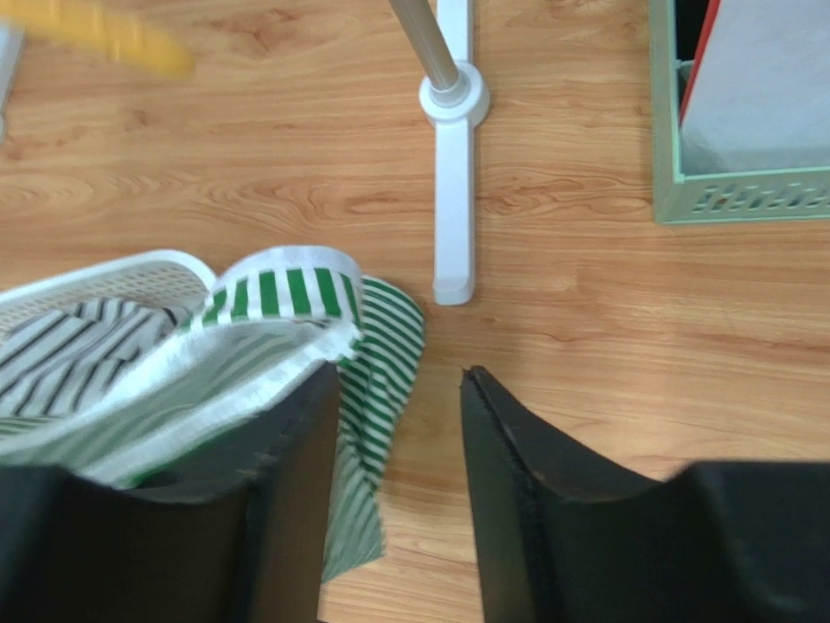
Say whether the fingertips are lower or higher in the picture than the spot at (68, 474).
higher
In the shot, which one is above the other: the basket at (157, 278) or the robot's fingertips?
the basket at (157, 278)
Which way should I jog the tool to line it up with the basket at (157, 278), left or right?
left
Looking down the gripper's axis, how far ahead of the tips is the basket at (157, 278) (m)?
0.254 metres
